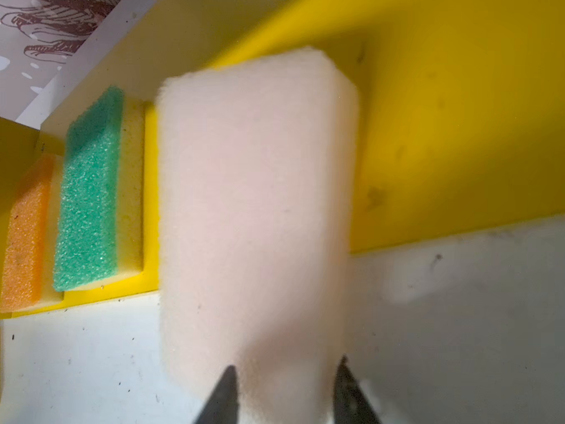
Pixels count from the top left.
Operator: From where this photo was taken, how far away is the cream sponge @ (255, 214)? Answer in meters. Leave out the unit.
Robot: 0.090
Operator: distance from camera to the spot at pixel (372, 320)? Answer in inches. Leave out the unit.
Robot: 4.1
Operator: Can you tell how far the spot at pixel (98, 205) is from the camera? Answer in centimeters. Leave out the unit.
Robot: 16.9
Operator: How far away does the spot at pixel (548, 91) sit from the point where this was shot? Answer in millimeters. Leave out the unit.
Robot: 77
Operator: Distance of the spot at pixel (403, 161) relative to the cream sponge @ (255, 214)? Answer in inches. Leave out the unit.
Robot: 2.1
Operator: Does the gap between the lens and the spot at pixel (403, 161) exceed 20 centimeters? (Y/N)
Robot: N
